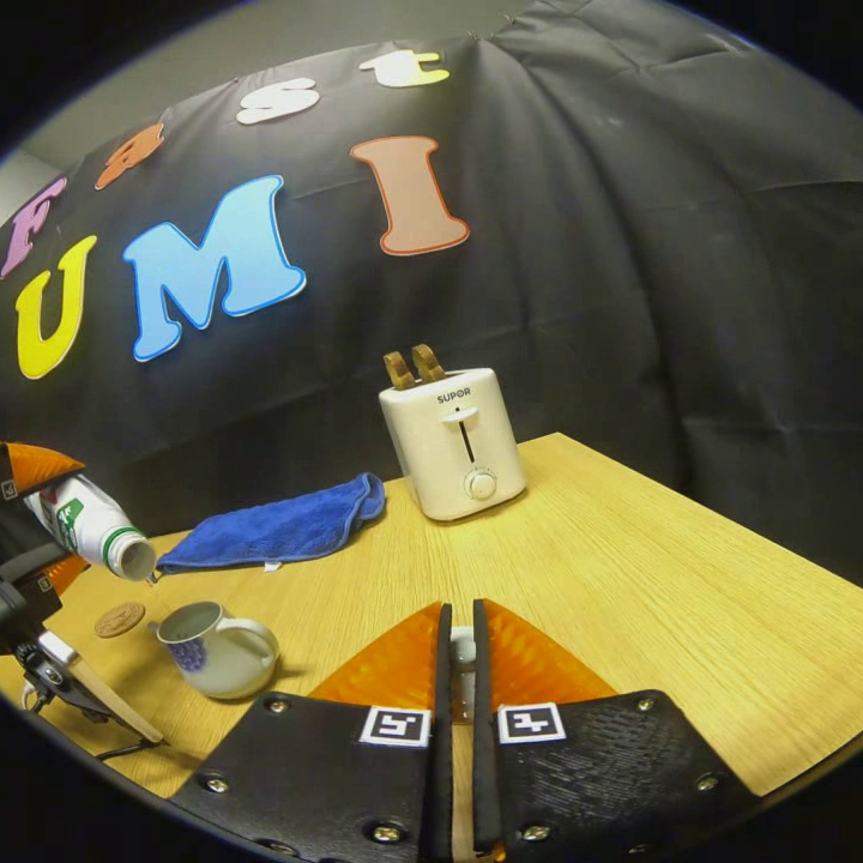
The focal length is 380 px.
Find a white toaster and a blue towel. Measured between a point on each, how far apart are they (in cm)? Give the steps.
White toaster: pixel (445, 415), depth ≈ 39.5 cm
Blue towel: pixel (296, 529), depth ≈ 43.9 cm
Gap in the image plane ≈ 24.1 cm
Depth gap = 43.9 − 39.5 = 4.4 cm
Distance = √(gap in the image plane² + depth gap²) = √(24.1² + 4.4²) = 24.5 cm
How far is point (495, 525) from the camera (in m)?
0.386
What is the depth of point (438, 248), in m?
0.617
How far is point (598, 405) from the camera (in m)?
0.632
